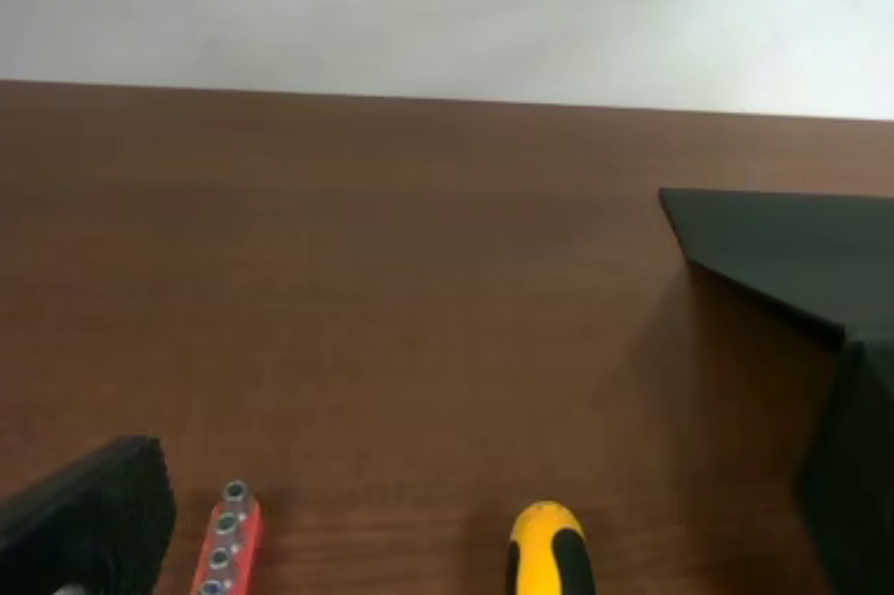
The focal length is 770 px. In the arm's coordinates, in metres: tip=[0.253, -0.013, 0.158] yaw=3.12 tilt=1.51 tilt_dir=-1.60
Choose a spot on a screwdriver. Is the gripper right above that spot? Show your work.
Screwdriver: pixel (546, 572)
Where the gripper would land: below the picture
Gap right in the picture ≈ 0.018 m
Gap up in the picture ≈ 0.083 m
Picture right, in the arm's axes = (cos(yaw), sin(yaw)) = (cos(3.12), sin(3.12)) = (-1.000, 0.022)
Picture up, in the arm's axes = (-sin(yaw), cos(yaw)) = (-0.022, -1.000)
Move = gap right × picture right + gap up × picture up = 0.018 × (-1.000, 0.022) + 0.083 × (-0.022, -1.000) = (-0.020, -0.083) m
New position = tip + move = (0.253, -0.013) + (-0.020, -0.083) = (0.233, -0.096) m
Length of the move = √((-0.020)² + (-0.083)²) = 0.085 m
Lined up (within 0.02 m)? 0.085 ≥ 0.02, so no
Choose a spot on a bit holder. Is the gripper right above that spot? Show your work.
Bit holder: pixel (222, 560)
Where the gripper would land: below the picture
Gap right in the picture ≈ -0.086 m
Gap up in the picture ≈ 0.089 m
Picture right, in the arm's axes = (cos(yaw), sin(yaw)) = (cos(3.12), sin(3.12)) = (-1.000, 0.022)
Picture up, in the arm's axes = (-sin(yaw), cos(yaw)) = (-0.022, -1.000)
Move = gap right × picture right + gap up × picture up = -0.086 × (-1.000, 0.022) + 0.089 × (-0.022, -1.000) = (0.084, -0.091) m
New position = tip + move = (0.253, -0.013) + (0.084, -0.091) = (0.337, -0.104) m
Length of the move = √(0.084² + (-0.091)²) = 0.124 m
Lined up (within 0.02 m)? 0.124 ≥ 0.02, so no
